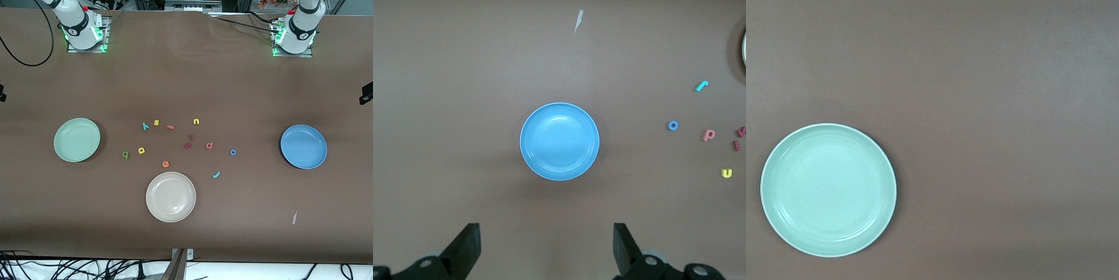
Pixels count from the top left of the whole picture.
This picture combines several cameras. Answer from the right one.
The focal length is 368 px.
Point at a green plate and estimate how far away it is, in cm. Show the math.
Pixel: (829, 191)
Edge pixels: (760, 190), (896, 190)
Size in pixels = 896 - 760 = 136 px
Actual size: about 19.9 cm
Distance = focal length * actual size / size in pixels = 368 * 19.9 / 136 = 53.8 cm
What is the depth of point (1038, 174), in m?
0.558
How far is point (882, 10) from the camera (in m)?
0.517
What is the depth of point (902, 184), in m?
0.559
